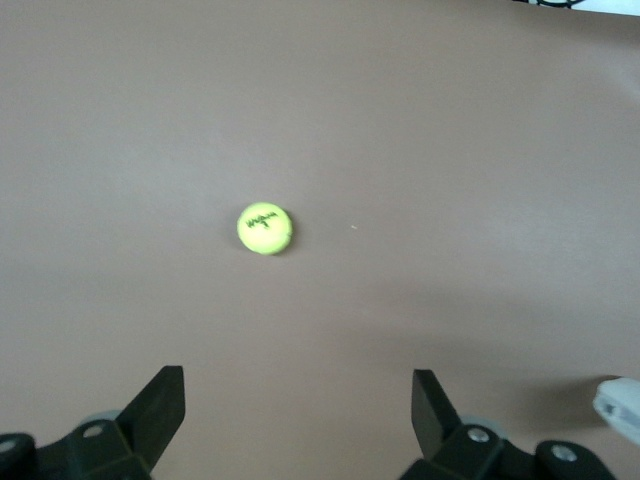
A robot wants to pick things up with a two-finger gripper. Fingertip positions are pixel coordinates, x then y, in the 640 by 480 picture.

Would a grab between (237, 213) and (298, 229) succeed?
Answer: Yes

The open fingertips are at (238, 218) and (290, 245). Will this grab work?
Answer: Yes

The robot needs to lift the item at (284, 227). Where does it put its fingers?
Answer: [[262, 260], [269, 196]]

